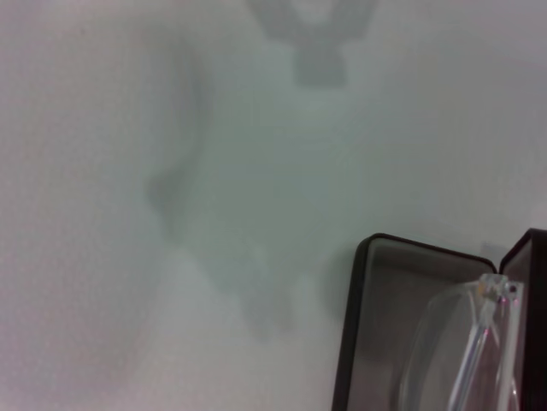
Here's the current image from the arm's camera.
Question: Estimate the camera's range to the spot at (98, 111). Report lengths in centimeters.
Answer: Its depth is about 24.4 cm.

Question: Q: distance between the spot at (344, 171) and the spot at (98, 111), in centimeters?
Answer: ~12.2 cm

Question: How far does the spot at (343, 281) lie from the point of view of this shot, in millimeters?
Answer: I'd estimate 250 mm.

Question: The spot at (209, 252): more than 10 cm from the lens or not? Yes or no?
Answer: Yes.

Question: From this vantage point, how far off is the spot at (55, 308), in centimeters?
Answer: About 22.2 cm.

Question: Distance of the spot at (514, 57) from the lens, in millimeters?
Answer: Somewhere near 300 mm.

